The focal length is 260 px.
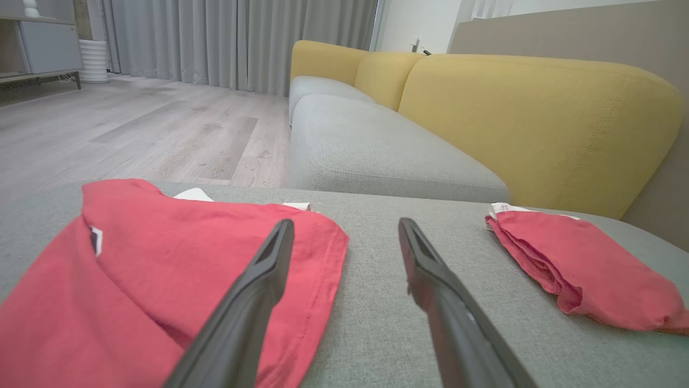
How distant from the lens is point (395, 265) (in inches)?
9.81

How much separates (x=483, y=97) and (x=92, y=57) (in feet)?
10.018

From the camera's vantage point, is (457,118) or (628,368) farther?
(457,118)

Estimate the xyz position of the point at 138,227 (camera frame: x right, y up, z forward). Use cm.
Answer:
(-14.0, -1.4, 17.5)

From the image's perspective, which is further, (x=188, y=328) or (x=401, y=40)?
(x=401, y=40)

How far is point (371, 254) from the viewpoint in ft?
0.841

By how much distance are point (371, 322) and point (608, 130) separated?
733 mm

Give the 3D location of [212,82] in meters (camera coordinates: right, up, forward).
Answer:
(-1.553, 1.454, 3.058)

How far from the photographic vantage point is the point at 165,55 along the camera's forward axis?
9.298 feet

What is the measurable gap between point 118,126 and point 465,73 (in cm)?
181.2

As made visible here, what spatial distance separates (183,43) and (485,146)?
336.5cm

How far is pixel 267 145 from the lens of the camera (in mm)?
1614

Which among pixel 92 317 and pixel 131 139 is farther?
pixel 131 139

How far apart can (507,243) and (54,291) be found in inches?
14.92

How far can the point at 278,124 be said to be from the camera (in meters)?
2.053

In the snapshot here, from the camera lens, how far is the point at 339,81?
2.357m

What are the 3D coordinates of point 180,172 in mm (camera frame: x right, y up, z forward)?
(-709, 144, 1121)

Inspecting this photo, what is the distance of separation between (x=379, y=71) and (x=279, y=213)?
75.88 inches

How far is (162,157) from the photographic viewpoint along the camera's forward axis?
1.217 meters

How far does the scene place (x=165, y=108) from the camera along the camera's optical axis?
191.0cm

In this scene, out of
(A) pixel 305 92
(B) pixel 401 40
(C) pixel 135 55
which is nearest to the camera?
(A) pixel 305 92

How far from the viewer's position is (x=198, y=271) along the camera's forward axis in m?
0.168

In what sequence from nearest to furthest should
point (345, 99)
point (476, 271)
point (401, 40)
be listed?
1. point (476, 271)
2. point (345, 99)
3. point (401, 40)
